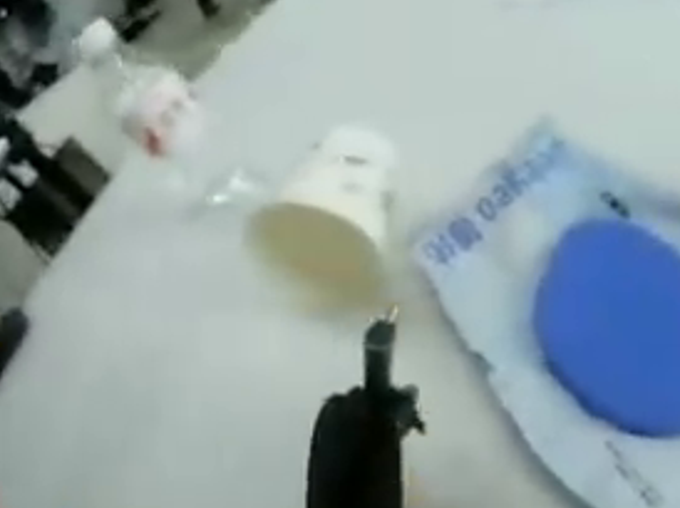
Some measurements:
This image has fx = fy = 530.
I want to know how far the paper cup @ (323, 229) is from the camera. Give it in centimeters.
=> approx. 23.9 cm
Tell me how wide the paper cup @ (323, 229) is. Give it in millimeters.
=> approx. 56 mm
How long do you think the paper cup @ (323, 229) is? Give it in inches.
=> approx. 3.2 in
